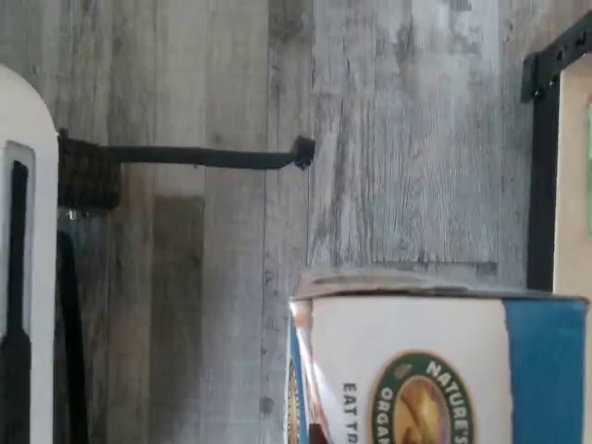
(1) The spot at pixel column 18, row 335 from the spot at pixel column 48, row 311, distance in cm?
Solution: About 3.9 cm.
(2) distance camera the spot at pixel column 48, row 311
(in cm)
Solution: The depth is 36.8 cm.
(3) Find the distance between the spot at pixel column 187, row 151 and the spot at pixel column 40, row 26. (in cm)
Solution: Estimated: 21.5 cm.
